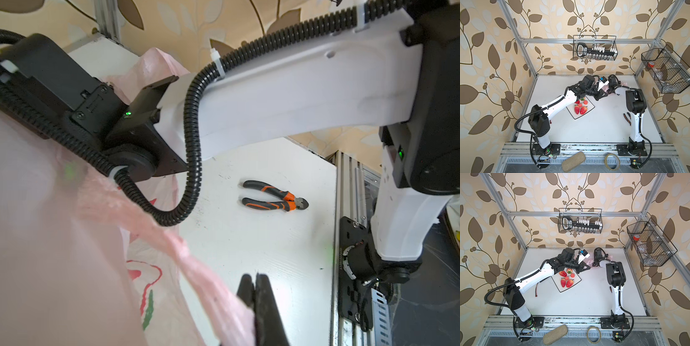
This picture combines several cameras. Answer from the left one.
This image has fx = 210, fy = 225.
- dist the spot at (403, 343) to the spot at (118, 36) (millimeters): 952
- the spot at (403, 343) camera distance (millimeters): 361
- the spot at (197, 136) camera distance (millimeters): 139
